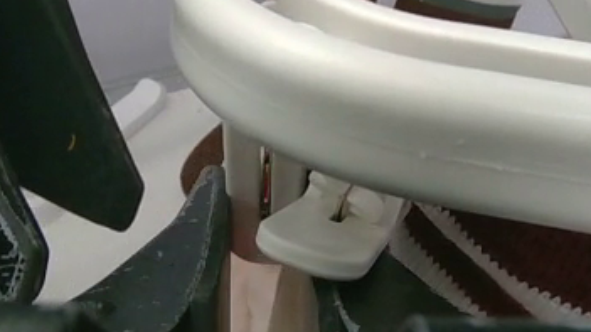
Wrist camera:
distance from fingertips to the white clip located at (334,231):
5.6 cm
